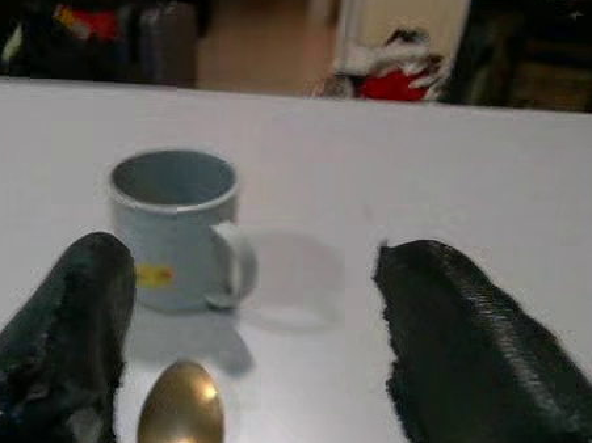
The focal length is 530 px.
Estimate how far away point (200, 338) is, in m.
0.312
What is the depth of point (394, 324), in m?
0.098
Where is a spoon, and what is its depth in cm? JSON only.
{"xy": [183, 421], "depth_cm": 24.6}
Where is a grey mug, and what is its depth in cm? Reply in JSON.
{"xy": [185, 261], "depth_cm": 30.4}
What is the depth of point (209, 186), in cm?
34.6
